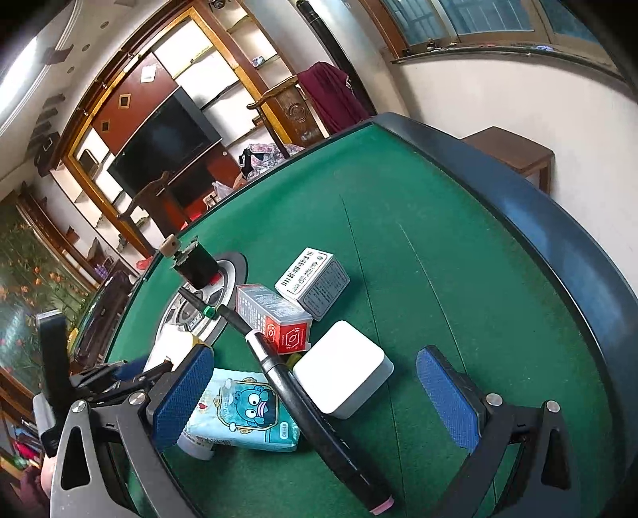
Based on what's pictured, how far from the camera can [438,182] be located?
0.778 feet

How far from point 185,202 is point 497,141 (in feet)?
8.54

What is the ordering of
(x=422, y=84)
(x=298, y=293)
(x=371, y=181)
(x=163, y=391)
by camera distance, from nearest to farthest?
(x=163, y=391) < (x=298, y=293) < (x=371, y=181) < (x=422, y=84)

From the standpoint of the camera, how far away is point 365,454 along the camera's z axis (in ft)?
0.37

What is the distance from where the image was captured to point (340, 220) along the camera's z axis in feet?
0.93

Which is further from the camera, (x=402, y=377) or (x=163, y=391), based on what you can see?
(x=402, y=377)

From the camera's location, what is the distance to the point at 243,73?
4.650 feet

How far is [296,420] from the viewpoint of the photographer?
0.393 feet

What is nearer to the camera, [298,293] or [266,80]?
[298,293]

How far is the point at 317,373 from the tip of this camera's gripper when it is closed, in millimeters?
25

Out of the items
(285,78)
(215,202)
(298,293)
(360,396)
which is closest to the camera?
(360,396)

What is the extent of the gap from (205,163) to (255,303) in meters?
2.31

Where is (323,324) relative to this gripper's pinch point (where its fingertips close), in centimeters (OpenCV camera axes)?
(0.6, 0.3, 6.7)

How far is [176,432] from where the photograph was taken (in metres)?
0.06

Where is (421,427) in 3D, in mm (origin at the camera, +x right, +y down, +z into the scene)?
(59, 86, 109)

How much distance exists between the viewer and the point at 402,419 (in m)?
0.12

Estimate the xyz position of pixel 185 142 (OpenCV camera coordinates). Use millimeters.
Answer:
(-1164, -1187, 1729)

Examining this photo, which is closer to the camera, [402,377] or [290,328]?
[402,377]

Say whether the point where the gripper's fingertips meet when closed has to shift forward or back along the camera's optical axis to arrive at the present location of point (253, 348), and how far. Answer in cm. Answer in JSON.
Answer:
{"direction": "forward", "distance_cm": 2.9}

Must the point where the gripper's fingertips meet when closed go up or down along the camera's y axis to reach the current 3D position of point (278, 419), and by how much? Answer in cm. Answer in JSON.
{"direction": "down", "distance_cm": 5.3}

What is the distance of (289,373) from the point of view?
5.60 inches

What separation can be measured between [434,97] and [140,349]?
183.9cm

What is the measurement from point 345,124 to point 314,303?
1070 millimetres

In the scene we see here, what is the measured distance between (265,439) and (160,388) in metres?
0.08

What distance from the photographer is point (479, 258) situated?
156 millimetres

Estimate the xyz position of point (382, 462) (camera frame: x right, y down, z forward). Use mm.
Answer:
(38, 106, 105)

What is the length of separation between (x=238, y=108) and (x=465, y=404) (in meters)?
2.33
